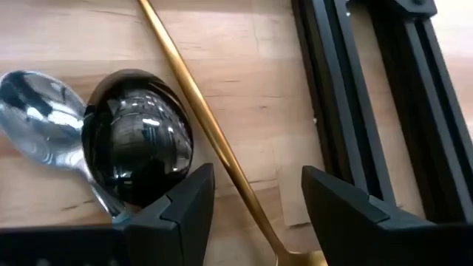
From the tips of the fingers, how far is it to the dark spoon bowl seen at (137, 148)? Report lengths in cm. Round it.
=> 5 centimetres
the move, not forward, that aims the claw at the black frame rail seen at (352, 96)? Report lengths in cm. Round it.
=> 4 centimetres right, 3 centimetres up
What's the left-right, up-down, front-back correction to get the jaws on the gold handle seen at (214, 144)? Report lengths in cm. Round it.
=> 2 centimetres left, 1 centimetre up, 0 centimetres forward
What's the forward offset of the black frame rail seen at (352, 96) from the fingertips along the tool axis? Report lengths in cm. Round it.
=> 2 centimetres
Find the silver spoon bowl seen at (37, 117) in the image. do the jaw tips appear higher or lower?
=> Lower
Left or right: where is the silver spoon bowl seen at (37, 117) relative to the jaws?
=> Left
